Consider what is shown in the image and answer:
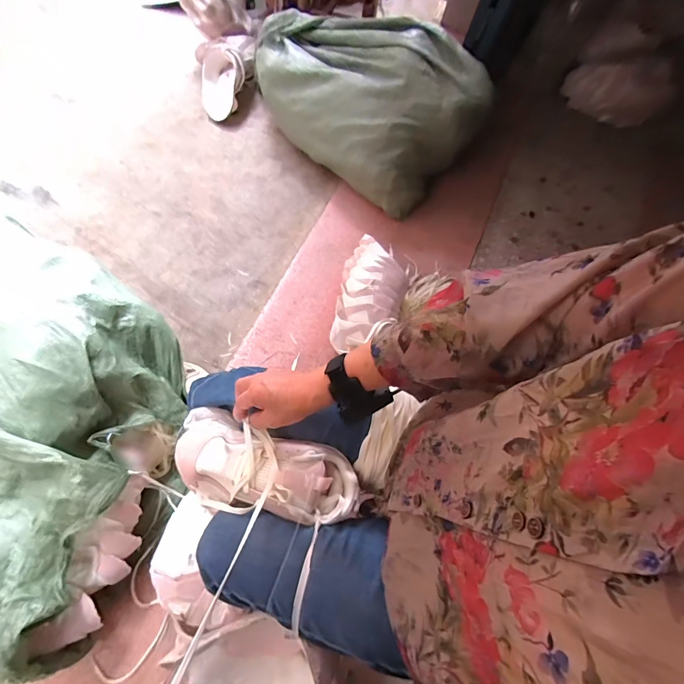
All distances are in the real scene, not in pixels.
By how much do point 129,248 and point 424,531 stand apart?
3.721ft

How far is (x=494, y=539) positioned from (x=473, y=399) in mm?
201

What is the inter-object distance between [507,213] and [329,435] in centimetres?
115.0

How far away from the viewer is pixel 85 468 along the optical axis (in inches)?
24.63

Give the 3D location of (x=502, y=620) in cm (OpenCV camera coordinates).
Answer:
(9.9, 17.1, 22.0)

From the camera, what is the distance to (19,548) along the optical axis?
600 mm

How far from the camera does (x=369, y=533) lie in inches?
17.83

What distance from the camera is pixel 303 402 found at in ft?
1.337

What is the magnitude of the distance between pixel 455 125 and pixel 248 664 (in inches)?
50.75

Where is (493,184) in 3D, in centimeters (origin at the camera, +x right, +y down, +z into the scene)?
(52.5, -54.6, 124.1)

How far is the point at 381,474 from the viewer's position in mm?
475

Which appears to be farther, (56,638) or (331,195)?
(331,195)

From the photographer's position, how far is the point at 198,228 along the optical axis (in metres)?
1.117

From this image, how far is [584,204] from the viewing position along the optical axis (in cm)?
129.6

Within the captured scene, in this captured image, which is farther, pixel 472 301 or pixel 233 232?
pixel 233 232

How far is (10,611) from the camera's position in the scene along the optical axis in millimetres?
543

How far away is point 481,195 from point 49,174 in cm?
144.1

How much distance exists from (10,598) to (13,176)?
1.244 meters

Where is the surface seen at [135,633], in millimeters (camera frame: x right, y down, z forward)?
(-412, 579, 712)

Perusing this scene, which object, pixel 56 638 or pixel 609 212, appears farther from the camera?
pixel 609 212

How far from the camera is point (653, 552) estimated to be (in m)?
0.162

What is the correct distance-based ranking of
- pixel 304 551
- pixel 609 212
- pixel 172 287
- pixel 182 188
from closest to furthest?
pixel 304 551 < pixel 172 287 < pixel 182 188 < pixel 609 212

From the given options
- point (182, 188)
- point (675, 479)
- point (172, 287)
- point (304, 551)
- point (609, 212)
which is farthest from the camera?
point (609, 212)
